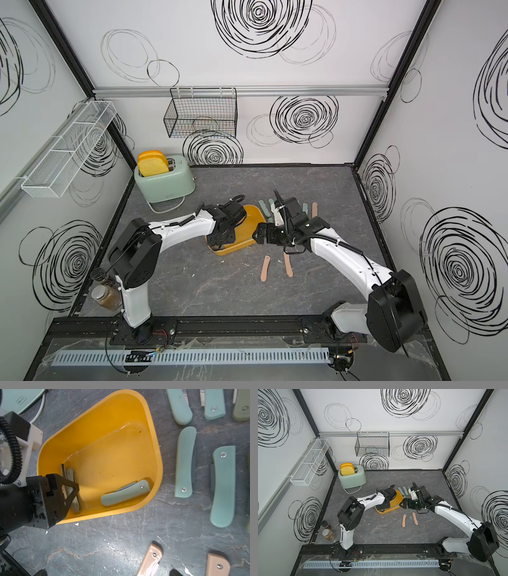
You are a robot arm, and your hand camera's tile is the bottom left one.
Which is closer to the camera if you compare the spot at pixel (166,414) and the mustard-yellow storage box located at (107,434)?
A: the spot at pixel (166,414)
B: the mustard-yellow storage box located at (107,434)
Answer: A
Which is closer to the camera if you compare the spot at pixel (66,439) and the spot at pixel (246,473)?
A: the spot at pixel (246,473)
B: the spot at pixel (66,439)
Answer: A
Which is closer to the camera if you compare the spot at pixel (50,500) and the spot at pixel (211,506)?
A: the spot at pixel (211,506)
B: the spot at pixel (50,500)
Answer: B
